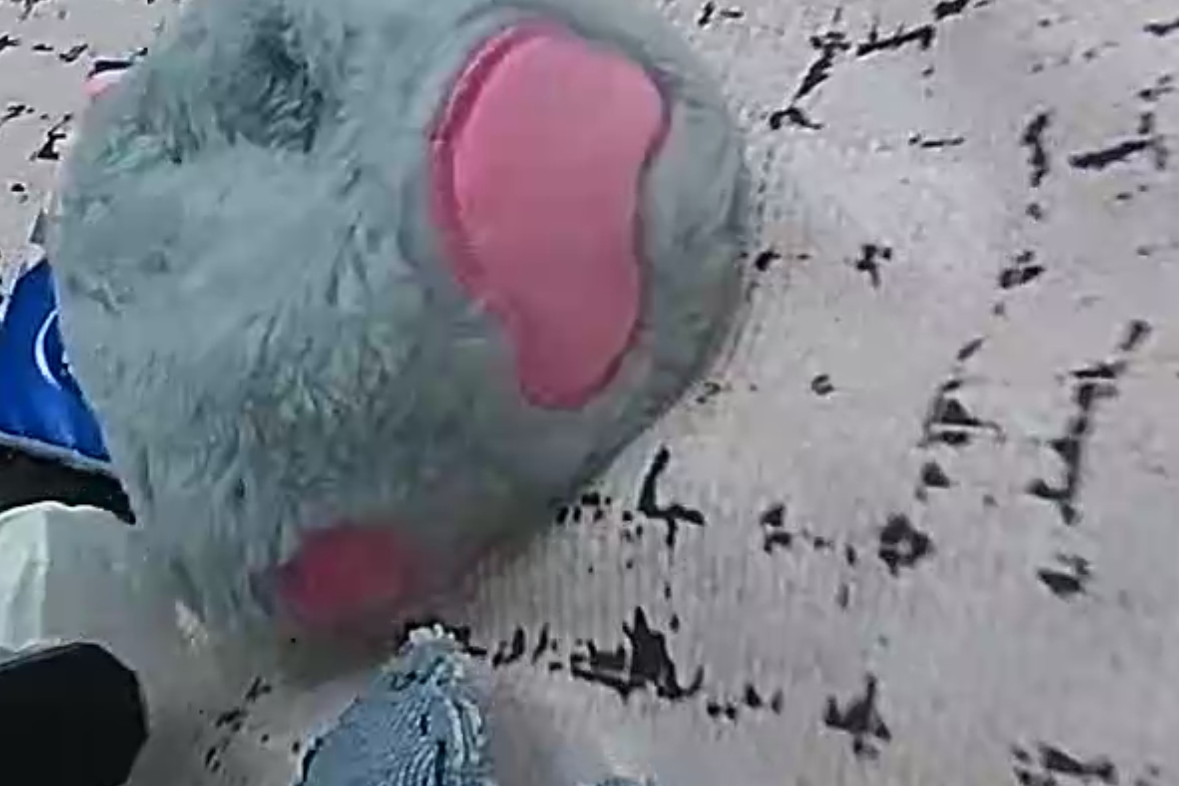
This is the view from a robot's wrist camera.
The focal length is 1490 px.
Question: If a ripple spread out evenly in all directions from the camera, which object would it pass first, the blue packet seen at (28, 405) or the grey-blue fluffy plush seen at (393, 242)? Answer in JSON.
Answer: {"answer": "the grey-blue fluffy plush"}

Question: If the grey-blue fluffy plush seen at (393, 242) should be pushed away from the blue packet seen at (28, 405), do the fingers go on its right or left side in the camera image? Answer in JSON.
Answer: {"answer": "left"}

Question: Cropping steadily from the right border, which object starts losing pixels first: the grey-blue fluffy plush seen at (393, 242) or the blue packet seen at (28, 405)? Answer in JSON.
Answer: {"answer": "the grey-blue fluffy plush"}

